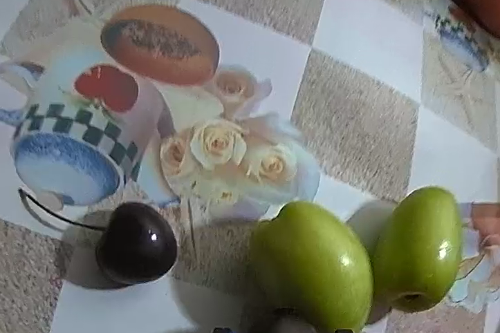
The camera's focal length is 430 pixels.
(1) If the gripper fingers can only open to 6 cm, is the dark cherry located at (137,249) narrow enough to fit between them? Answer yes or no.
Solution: yes
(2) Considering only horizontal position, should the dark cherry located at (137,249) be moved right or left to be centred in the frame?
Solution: right
